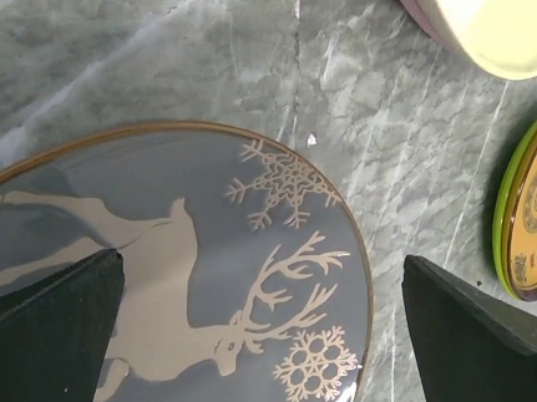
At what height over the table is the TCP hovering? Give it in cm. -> 5.4
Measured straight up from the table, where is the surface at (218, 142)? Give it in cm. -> 2.3
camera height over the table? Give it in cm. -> 16.8
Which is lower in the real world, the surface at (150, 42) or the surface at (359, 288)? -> surface at (150, 42)
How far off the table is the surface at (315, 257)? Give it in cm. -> 1.6
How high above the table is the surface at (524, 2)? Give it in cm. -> 3.8
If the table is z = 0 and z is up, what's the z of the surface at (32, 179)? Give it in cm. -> 2.3
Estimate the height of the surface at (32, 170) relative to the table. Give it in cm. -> 2.4
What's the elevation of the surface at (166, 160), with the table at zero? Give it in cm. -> 2.0
